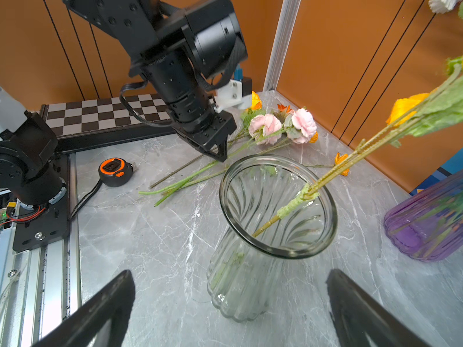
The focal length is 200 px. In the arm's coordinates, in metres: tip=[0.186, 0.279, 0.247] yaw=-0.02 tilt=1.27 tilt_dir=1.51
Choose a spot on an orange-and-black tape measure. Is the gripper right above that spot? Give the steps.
Orange-and-black tape measure: at (114, 170)
Spot straight below the gripper: (206, 345)
Gap right in the picture: about -0.205 m
Gap up in the picture: about 0.249 m
Picture right, in the arm's axes = (cos(yaw), sin(yaw)) = (cos(-0.02), sin(-0.02)) = (1.000, -0.020)
Picture up, in the arm's axes = (-sin(yaw), cos(yaw)) = (0.020, 1.000)
Move = gap right * picture right + gap up * picture up = -0.205 * (1.000, -0.020) + 0.249 * (0.020, 1.000) = (-0.200, 0.253) m
Target = tip + move = (0.186, 0.279) + (-0.200, 0.253) = (-0.014, 0.532) m
Distance to move = sqrt((-0.200)^2 + 0.253^2) = 0.323 m
Lined up (within 0.02 m)? 0.323 >= 0.02, so no
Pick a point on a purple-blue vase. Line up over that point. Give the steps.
Purple-blue vase: at (438, 218)
Spot straight below the gripper: (206, 345)
Gap right in the picture: about 0.385 m
Gap up in the picture: about 0.148 m
Picture right, in the arm's axes = (cos(yaw), sin(yaw)) = (cos(-0.02), sin(-0.02)) = (1.000, -0.020)
Picture up, in the arm's axes = (-sin(yaw), cos(yaw)) = (0.020, 1.000)
Move = gap right * picture right + gap up * picture up = 0.385 * (1.000, -0.020) + 0.148 * (0.020, 1.000) = (0.388, 0.140) m
Target = tip + move = (0.186, 0.279) + (0.388, 0.140) = (0.574, 0.419) m
Distance to move = sqrt(0.388^2 + 0.140^2) = 0.412 m
Already lined up (within 0.02 m)? 0.412 >= 0.02, so no
